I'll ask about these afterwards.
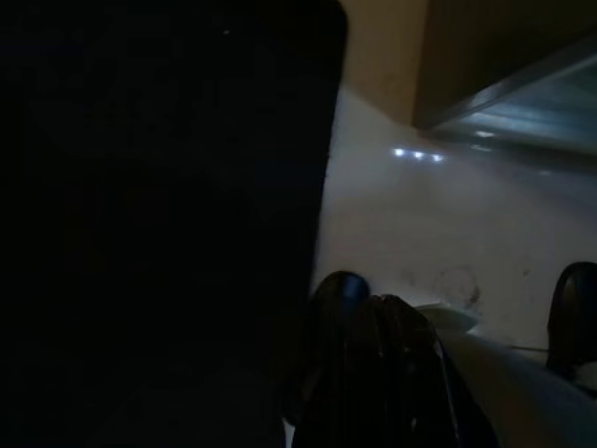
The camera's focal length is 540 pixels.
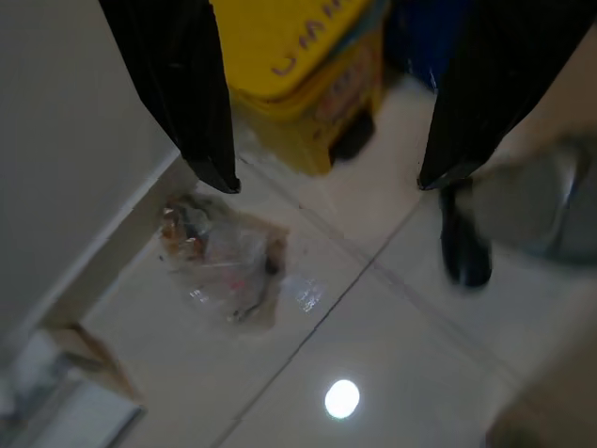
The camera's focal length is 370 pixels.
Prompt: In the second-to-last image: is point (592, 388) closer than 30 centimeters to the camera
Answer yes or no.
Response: no

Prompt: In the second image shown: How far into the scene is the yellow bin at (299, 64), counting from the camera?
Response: The camera is 38.4 centimeters from the yellow bin at (299, 64).

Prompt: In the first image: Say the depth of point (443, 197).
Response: Close to 60.3 centimeters.

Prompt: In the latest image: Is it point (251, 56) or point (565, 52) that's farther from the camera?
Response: I think point (251, 56).

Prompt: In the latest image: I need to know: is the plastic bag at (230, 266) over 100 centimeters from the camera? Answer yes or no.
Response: no

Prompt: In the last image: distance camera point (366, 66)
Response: Approximately 48.5 centimeters.

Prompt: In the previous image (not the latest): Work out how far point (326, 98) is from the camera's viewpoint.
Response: I'd say 58.9 centimeters.

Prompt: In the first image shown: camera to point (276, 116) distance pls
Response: 58.3 centimeters or so.

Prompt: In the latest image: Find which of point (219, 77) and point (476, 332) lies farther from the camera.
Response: That's point (476, 332).

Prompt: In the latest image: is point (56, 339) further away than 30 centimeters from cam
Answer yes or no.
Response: yes

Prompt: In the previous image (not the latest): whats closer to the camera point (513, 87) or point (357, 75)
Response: Going with point (513, 87).

